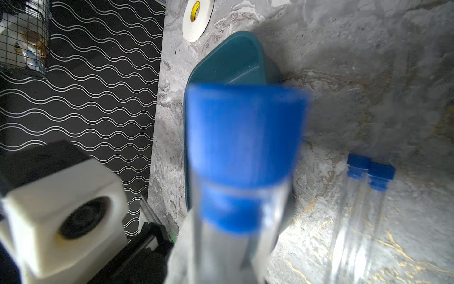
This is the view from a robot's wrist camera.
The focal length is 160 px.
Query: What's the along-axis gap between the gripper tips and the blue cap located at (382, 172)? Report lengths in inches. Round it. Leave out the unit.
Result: 2
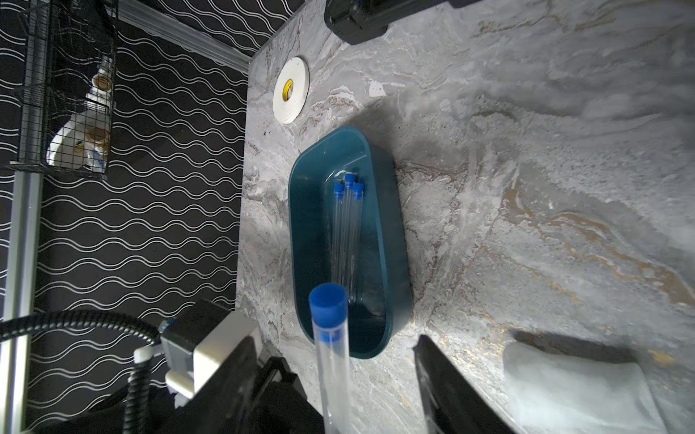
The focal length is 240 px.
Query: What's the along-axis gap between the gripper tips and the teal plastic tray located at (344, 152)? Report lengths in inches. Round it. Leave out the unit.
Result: 11
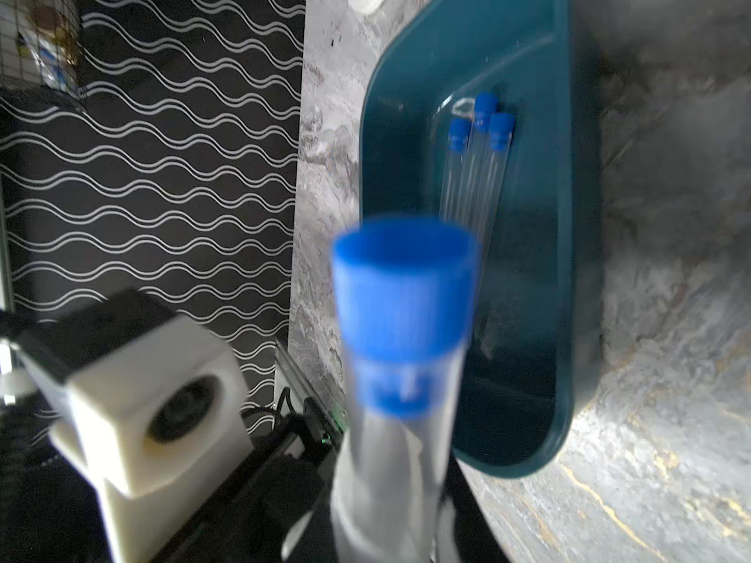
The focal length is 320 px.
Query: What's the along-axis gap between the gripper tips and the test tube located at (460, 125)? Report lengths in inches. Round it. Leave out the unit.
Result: 8
